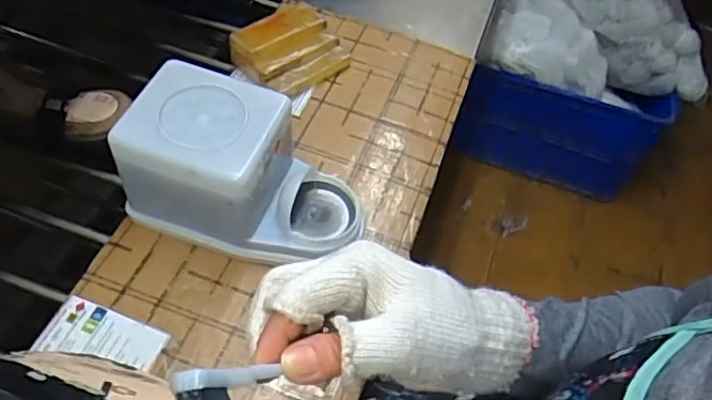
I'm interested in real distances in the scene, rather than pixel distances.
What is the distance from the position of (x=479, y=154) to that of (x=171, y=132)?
1251 mm

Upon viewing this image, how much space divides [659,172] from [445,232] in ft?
2.18

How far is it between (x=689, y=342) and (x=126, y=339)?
0.37m

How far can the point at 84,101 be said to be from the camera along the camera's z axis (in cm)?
57.0

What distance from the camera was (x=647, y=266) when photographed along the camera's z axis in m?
1.62

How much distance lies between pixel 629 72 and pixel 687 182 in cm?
47.4

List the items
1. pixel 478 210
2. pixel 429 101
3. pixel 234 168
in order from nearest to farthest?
1. pixel 234 168
2. pixel 429 101
3. pixel 478 210

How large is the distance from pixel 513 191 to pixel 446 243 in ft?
0.82

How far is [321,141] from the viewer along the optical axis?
1.894 feet

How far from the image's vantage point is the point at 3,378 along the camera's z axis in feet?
0.69

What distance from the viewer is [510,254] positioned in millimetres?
1560

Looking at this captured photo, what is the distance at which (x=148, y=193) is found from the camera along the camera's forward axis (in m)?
0.47

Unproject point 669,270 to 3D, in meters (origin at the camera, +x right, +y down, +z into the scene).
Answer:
(0.855, 0.191, 1.631)

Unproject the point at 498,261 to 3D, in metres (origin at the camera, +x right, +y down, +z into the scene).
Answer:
(0.370, 0.159, 1.548)

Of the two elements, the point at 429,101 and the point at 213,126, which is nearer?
the point at 213,126

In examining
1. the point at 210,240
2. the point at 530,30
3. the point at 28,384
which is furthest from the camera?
the point at 530,30

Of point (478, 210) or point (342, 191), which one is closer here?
point (342, 191)

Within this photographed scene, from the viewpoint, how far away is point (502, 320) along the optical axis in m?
0.31

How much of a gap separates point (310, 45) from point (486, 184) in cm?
108.2

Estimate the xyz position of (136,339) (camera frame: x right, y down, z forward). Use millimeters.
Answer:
(-164, 104, 444)

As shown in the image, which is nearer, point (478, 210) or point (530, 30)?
point (530, 30)

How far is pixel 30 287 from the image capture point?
51.3cm

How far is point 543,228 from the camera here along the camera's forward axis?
158.3 centimetres
